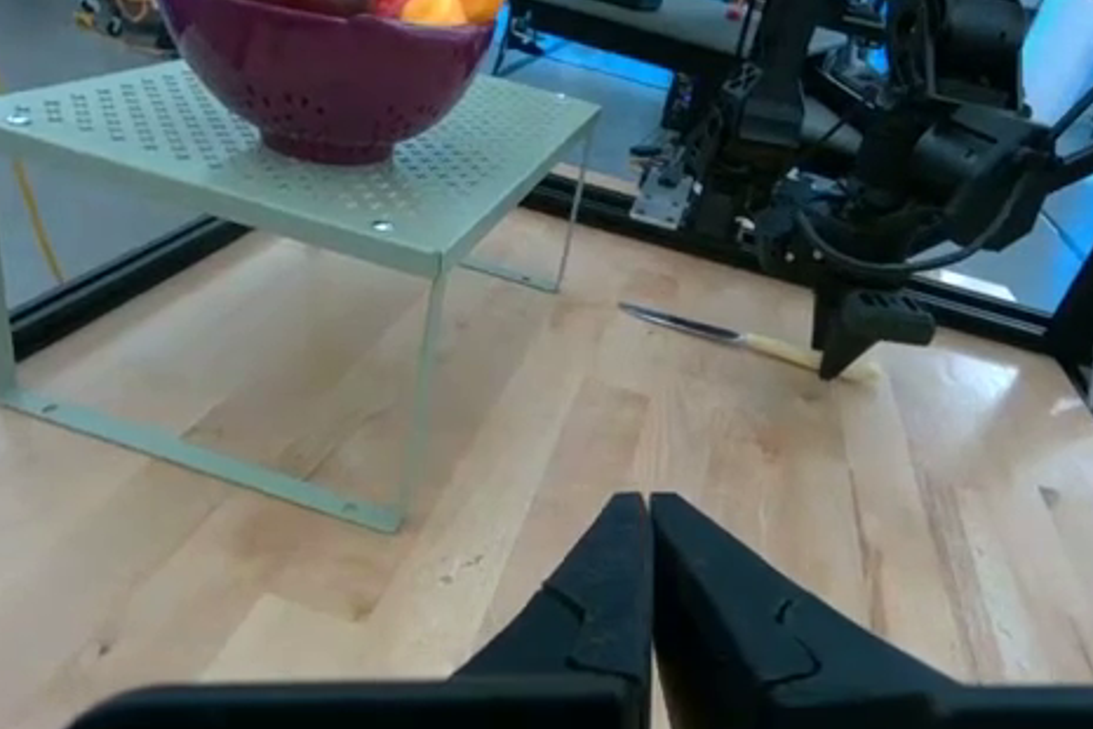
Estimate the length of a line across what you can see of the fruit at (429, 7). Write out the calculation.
True size ≈ 2.5 cm
Edges: (403, 7), (461, 7)
Size in pixels = 461 - 403 = 58 px
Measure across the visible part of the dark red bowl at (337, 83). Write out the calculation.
True size ≈ 11.4 cm
Edges: (184, 57), (458, 103)
Size in pixels = √((458 - 184)² + (103 - 57)²) = 278 px
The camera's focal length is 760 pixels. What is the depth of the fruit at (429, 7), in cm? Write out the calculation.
Depth = focal length × true size / size in pixels = 760 × 2.5 / 58 = 32.8 cm
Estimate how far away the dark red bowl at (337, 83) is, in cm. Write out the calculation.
Depth = focal length × true size / size in pixels = 760 × 11.4 / 278 = 31.2 cm
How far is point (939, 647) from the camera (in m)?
0.39
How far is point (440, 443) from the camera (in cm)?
44.2
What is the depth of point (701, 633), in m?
0.07
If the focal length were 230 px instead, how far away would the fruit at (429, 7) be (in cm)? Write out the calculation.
Depth = focal length × true size / size in pixels = 230 × 2.5 / 58 = 9.9 cm
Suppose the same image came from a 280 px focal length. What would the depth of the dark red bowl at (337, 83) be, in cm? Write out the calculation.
Depth = focal length × true size / size in pixels = 280 × 11.4 / 278 = 11.5 cm
